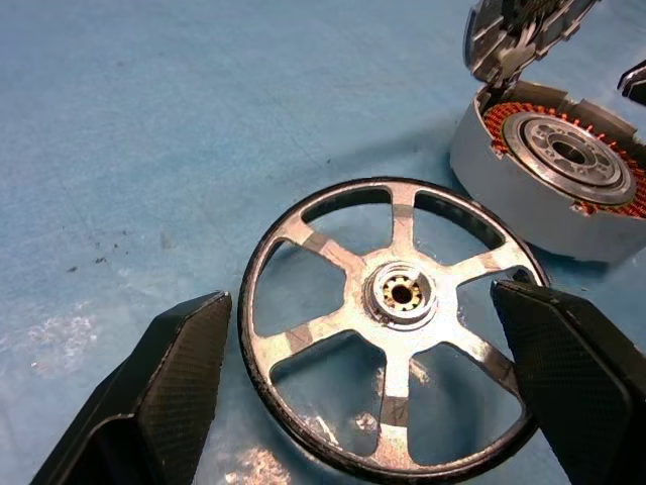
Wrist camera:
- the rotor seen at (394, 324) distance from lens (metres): 0.099
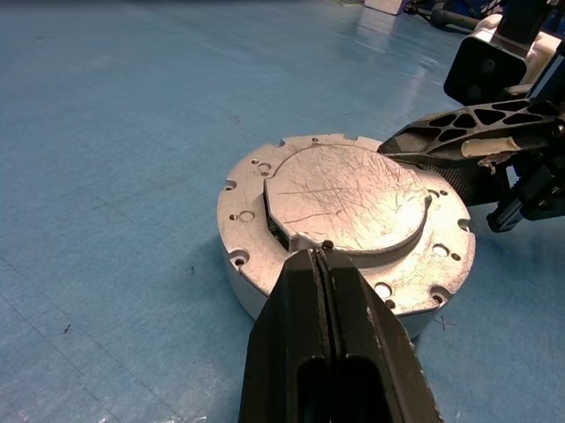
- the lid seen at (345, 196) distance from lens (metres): 0.125
